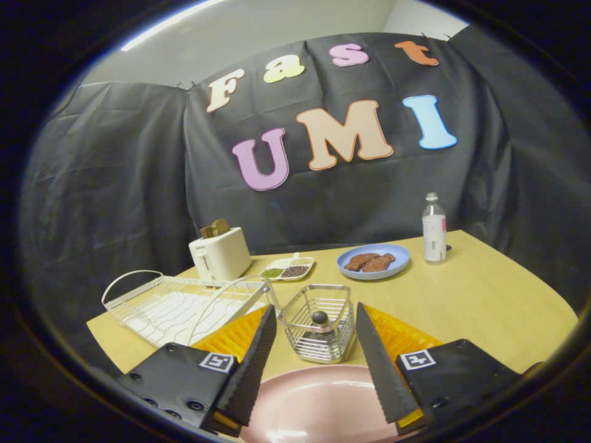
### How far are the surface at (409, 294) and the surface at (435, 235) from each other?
7.4 inches

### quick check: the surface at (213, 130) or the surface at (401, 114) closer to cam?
The surface at (401, 114)

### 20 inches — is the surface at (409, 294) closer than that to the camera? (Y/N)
Y

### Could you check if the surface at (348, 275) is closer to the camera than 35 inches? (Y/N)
Y

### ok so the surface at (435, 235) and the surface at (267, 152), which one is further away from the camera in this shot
The surface at (267, 152)

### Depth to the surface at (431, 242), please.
16.5 inches

